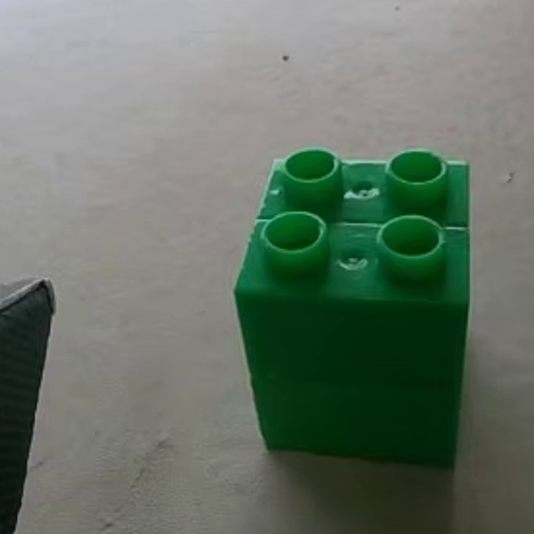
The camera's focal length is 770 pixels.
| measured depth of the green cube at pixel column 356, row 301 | 4 in. |
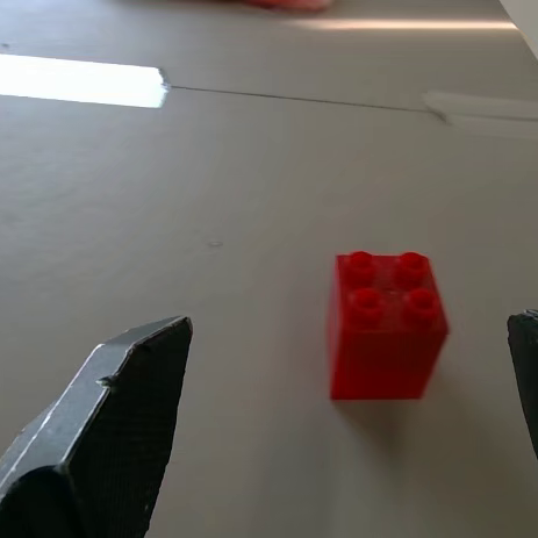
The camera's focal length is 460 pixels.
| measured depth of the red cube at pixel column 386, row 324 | 5 in. |
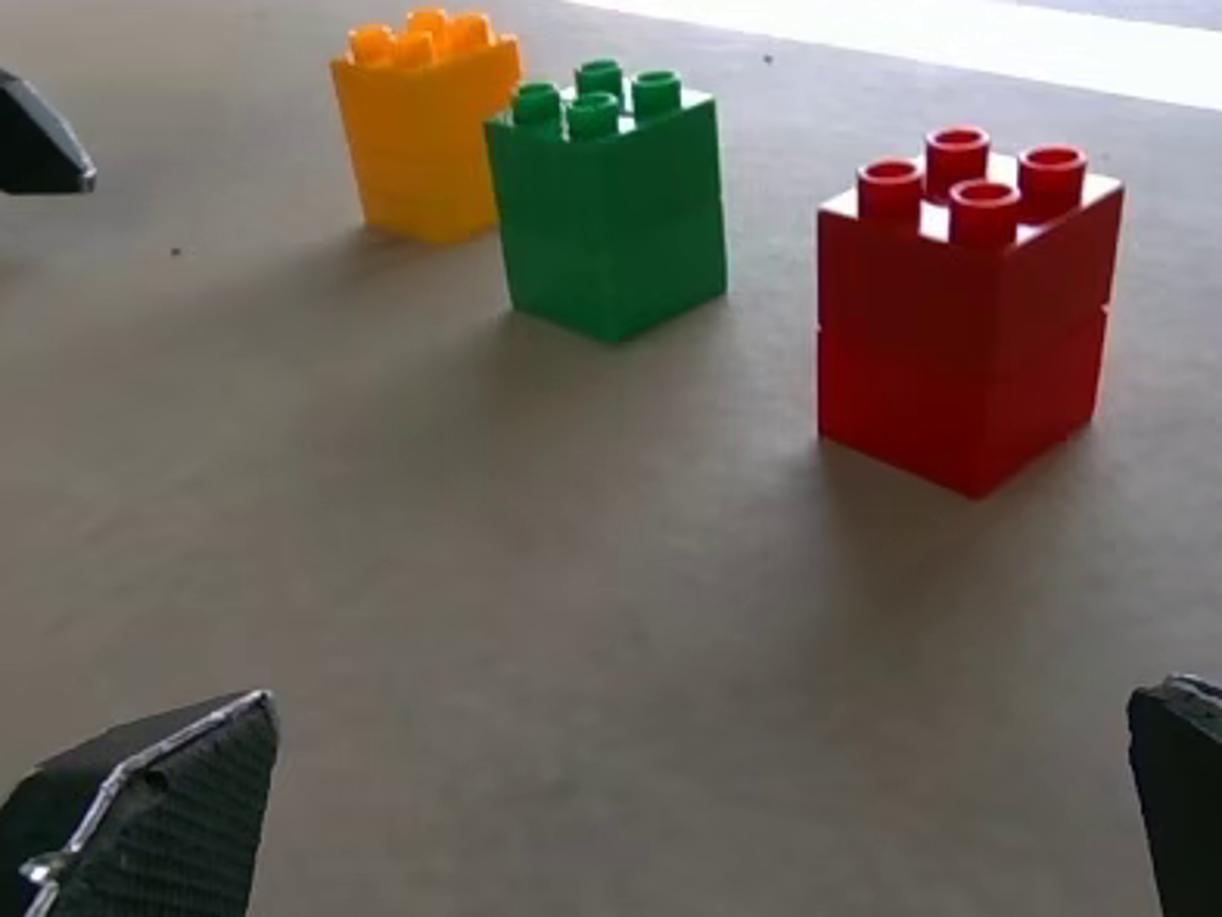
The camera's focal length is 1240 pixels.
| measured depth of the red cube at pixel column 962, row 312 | 7 in. |
